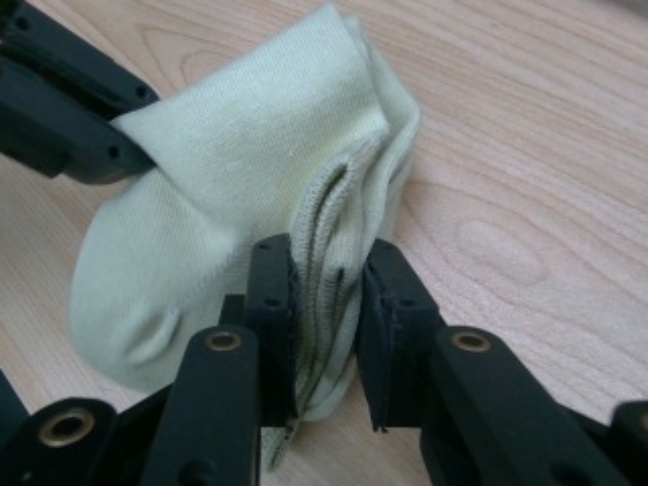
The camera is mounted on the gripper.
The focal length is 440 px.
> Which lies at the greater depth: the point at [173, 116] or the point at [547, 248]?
The point at [547, 248] is further away.
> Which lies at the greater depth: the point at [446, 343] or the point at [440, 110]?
The point at [440, 110] is further away.
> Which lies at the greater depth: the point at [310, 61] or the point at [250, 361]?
The point at [310, 61] is further away.
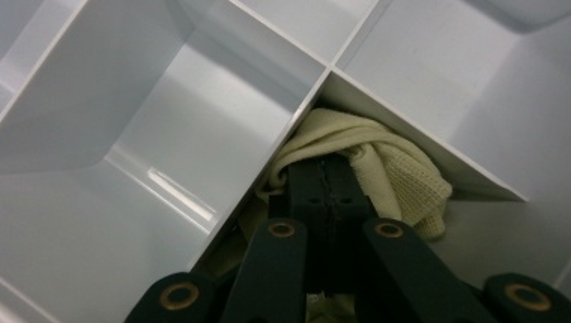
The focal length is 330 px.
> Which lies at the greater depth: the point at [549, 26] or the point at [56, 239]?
The point at [549, 26] is further away.
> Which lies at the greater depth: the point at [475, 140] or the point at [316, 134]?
The point at [475, 140] is further away.
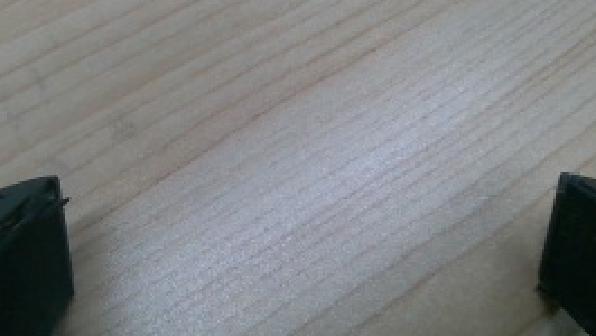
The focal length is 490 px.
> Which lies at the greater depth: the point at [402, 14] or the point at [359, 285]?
The point at [402, 14] is further away.
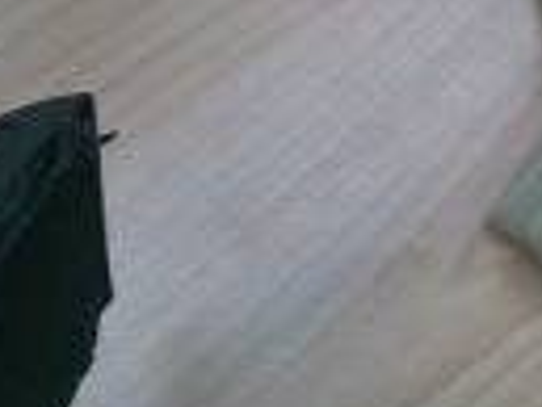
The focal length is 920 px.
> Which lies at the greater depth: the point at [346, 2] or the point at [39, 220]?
The point at [346, 2] is further away.
